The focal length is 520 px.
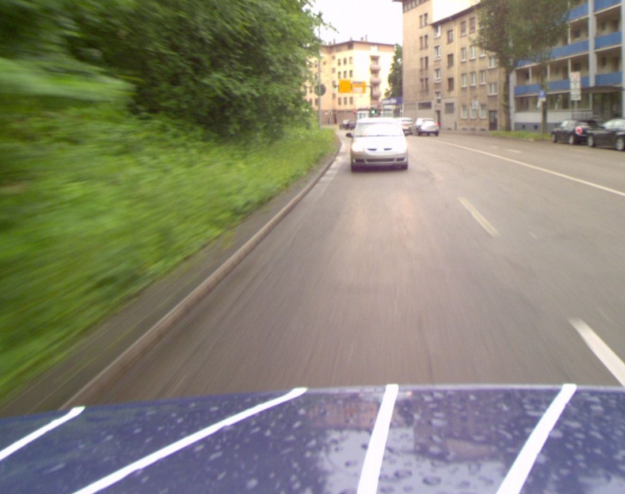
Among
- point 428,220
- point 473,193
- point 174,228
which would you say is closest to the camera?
point 174,228

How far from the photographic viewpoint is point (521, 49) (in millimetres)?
29416

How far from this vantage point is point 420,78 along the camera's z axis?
65.0 meters

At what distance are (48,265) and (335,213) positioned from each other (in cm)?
656

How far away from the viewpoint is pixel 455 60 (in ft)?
180

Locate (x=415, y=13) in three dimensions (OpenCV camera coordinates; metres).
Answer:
(13.74, -30.76, 64.37)

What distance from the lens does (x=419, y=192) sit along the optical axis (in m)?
11.5

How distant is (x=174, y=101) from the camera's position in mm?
13289

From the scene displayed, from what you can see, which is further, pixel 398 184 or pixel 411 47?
pixel 411 47

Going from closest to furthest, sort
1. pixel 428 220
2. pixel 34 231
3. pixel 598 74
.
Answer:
pixel 34 231
pixel 428 220
pixel 598 74

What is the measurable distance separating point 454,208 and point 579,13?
33.7m

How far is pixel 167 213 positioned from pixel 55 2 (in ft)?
8.16

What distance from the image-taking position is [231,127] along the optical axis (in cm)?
1492

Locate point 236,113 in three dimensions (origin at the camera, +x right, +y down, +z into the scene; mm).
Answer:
(-2298, -4176, 16498)

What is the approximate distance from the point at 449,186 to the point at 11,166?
840cm

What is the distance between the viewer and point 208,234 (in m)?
6.92

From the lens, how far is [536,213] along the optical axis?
8.46 m

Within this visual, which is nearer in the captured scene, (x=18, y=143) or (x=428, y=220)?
(x=18, y=143)

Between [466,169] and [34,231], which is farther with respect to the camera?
[466,169]

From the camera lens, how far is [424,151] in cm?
2345

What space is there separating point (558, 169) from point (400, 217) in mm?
8421

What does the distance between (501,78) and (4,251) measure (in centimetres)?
4906

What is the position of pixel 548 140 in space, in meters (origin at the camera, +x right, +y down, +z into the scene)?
(14.62, -6.27, 30.04)
